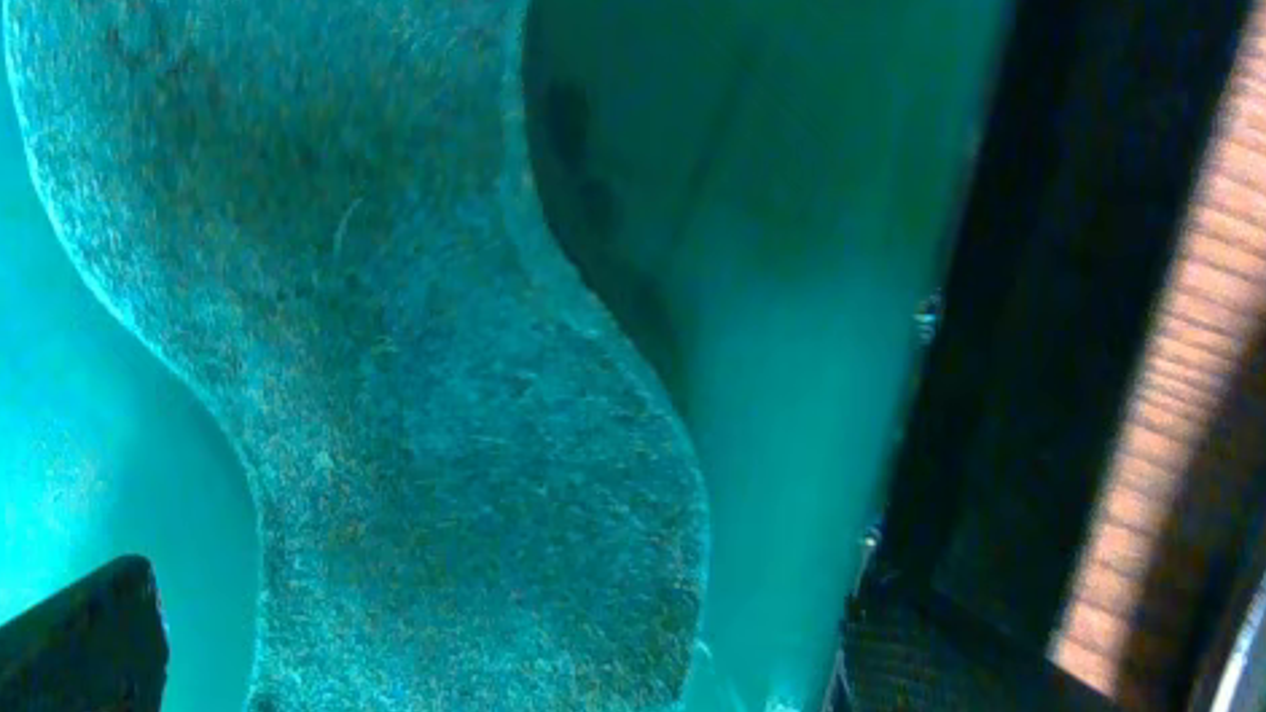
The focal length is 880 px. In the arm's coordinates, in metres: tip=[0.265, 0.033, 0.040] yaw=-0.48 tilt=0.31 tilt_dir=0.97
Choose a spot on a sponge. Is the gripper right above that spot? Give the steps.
Sponge: at (264, 41)
Going straight down, the gripper lands at: (489, 513)
Error right in the image ~ -0.028 m
Error up in the image ~ 0.063 m
Image right, in the arm's axes = (cos(yaw), sin(yaw)) = (cos(-0.48), sin(-0.48)) = (0.887, -0.462)
Image up, in the arm's axes = (-sin(yaw), cos(yaw)) = (0.462, 0.887)
Move = error right * image right + error up * image up = -0.028 * (0.887, -0.462) + 0.063 * (0.462, 0.887) = (0.004, 0.069) m
Goal = tip + move = (0.265, 0.033) + (0.004, 0.069) = (0.269, 0.102) m
Length of the move = sqrt(0.004**2 + 0.069**2) = 0.069 m
Lined up (within 0.02 m)? 0.069 >= 0.02, so no
